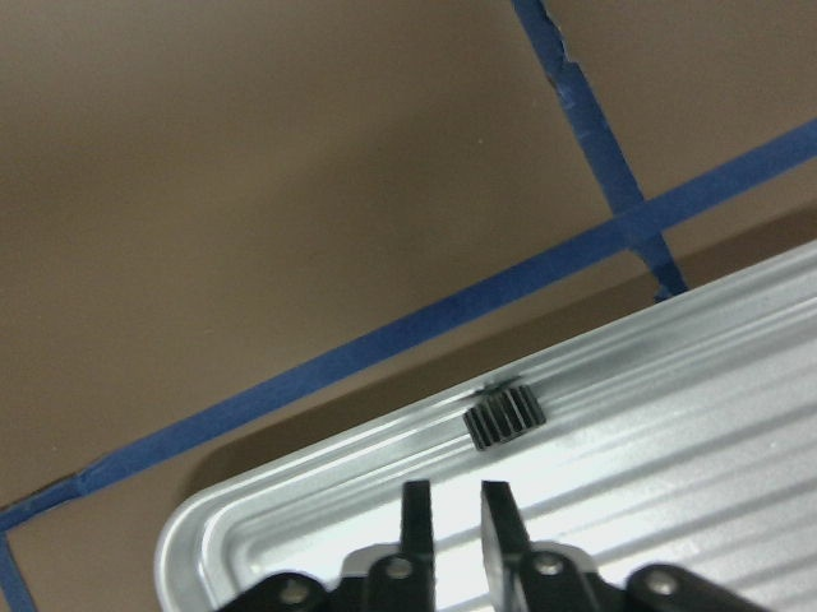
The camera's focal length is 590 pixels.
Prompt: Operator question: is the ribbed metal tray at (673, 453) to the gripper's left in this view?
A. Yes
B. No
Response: B.

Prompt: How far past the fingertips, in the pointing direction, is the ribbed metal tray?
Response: 1.7cm

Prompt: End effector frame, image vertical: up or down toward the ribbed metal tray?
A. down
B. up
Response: B.

